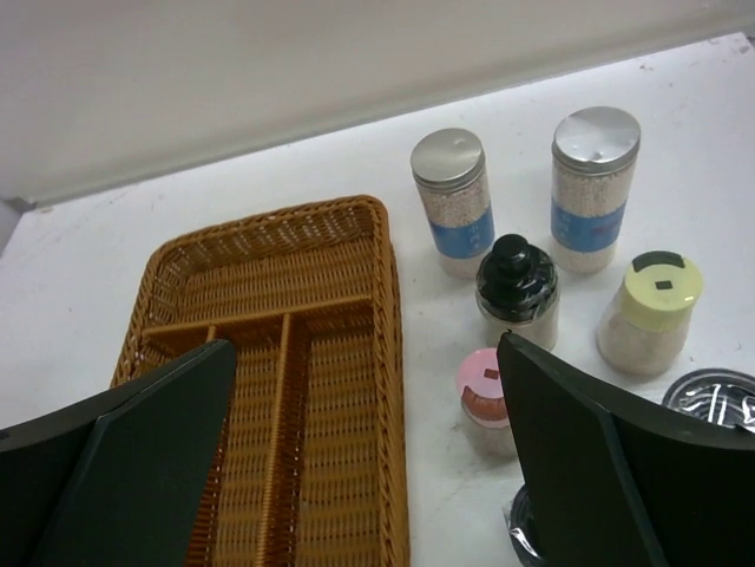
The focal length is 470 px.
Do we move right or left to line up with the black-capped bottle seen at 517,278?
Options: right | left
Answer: right
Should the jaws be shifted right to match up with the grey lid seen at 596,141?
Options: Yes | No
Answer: Yes
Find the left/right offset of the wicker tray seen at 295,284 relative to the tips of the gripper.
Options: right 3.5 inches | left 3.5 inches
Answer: left 3.5 inches
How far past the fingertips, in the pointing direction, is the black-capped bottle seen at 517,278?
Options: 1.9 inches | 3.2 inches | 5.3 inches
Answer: 5.3 inches
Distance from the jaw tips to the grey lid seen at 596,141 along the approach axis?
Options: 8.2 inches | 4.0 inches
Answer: 8.2 inches
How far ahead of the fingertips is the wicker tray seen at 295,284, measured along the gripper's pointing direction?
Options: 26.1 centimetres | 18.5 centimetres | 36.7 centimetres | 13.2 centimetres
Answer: 26.1 centimetres
